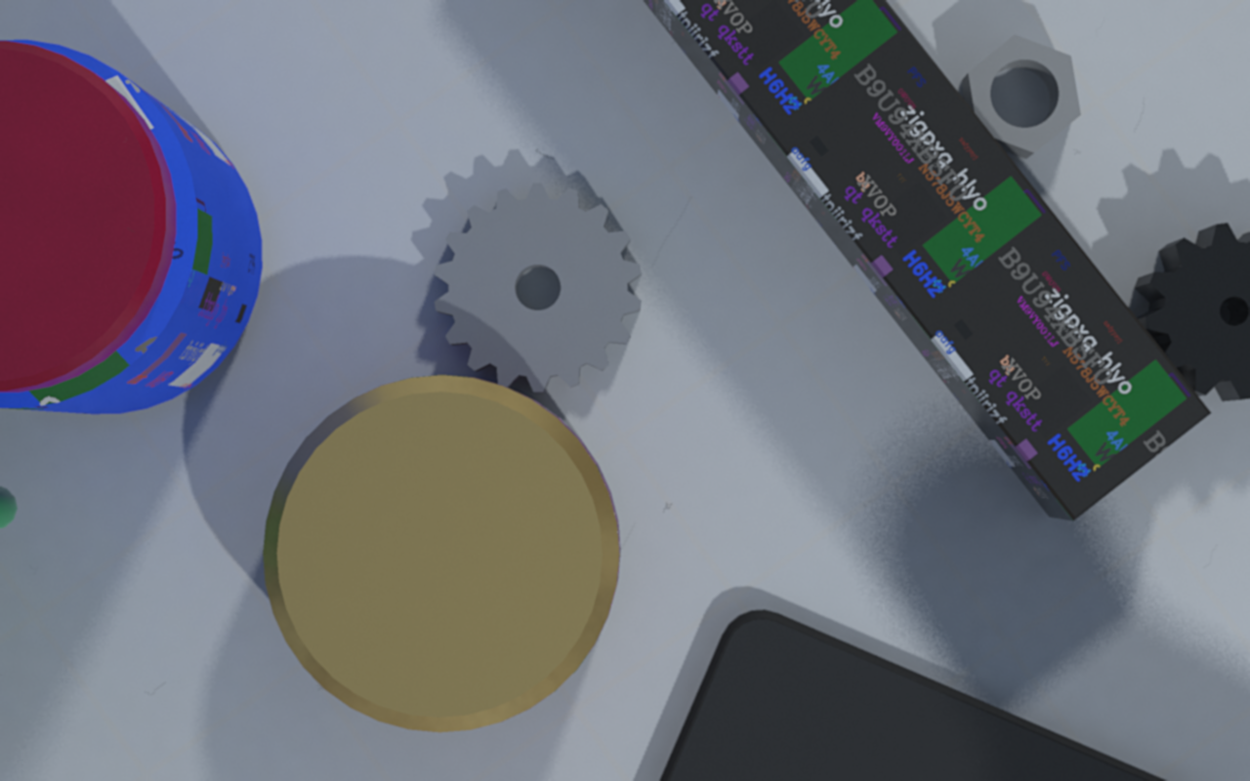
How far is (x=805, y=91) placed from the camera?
0.587m

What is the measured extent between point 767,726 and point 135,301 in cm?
19.8

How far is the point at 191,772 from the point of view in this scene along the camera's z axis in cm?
62.1

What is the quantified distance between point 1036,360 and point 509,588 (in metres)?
0.135

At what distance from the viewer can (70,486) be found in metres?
0.623

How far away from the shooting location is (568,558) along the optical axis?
0.587m

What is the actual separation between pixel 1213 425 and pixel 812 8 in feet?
0.482

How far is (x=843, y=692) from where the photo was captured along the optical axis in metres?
0.612

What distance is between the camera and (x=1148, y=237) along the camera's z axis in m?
0.622

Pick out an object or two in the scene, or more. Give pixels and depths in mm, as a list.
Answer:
- nut (1051,74): 612 mm
- can (441,554): 587 mm

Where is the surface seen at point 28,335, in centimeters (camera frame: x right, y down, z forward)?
(-12.2, -1.1, 50.8)

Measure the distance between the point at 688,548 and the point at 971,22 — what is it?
0.150 meters

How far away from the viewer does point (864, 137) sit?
23.09 inches

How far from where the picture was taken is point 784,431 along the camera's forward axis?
2.041 feet

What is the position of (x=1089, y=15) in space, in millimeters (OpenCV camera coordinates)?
(117, -94, 624)
